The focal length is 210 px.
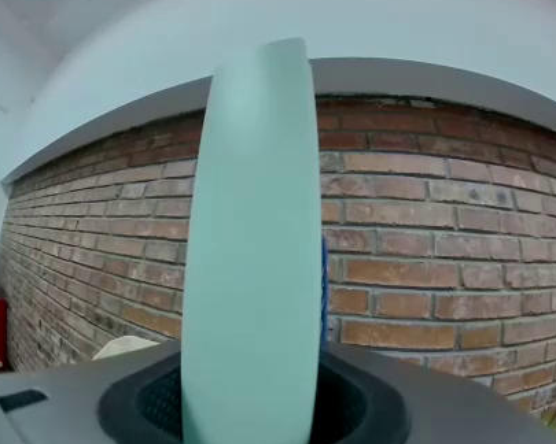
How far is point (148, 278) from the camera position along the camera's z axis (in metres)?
0.446

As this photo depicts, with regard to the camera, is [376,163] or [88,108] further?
[88,108]

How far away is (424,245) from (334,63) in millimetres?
401

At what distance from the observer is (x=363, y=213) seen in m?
0.401

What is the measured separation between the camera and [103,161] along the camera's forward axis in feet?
2.061

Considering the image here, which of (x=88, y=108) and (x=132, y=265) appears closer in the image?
(x=132, y=265)

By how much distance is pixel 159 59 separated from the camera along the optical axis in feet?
1.576

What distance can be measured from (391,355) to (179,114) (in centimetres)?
78.7

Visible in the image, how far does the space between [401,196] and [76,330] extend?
1.010 metres

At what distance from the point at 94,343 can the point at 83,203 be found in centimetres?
51.2

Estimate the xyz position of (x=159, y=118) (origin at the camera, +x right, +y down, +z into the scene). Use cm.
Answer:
(-35.5, -32.8, 55.1)

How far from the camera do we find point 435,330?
31.3cm

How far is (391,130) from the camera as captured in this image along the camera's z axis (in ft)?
1.438

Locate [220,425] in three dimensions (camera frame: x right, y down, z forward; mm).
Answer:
(-21, 83, 60)

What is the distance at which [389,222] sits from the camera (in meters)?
0.387

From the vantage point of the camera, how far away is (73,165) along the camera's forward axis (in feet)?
2.271

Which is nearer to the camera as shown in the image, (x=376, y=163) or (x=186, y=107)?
(x=376, y=163)

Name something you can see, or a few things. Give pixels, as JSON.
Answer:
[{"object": "folder", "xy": [249, 303]}]
